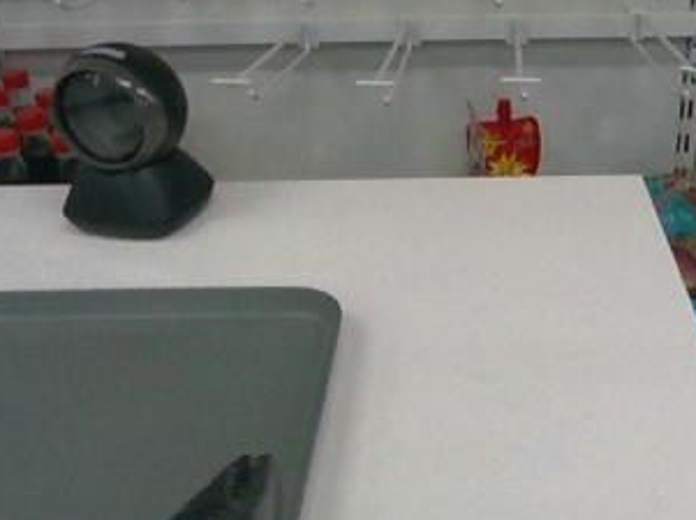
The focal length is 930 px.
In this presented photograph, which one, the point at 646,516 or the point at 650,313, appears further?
the point at 650,313

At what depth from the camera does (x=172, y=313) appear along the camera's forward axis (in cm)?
60.8

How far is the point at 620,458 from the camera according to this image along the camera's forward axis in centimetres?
46.3

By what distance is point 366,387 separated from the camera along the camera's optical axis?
533 millimetres

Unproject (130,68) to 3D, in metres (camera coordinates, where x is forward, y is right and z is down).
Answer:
(0.676, -0.147, -0.133)

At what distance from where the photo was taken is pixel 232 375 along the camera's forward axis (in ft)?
1.797

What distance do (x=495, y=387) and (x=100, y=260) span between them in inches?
12.50

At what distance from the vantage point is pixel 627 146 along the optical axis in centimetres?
118.8

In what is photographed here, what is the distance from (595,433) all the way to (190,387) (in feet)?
0.749

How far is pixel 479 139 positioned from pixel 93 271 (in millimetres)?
610

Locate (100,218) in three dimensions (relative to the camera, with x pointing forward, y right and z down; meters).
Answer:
(0.719, -0.178, -0.030)

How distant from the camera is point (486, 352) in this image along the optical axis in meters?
0.552

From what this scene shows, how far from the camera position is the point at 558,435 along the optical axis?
0.482 metres

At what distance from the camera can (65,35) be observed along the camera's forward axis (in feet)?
3.926

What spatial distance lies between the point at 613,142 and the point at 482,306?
67.2 cm

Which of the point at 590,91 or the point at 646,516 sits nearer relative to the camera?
the point at 646,516
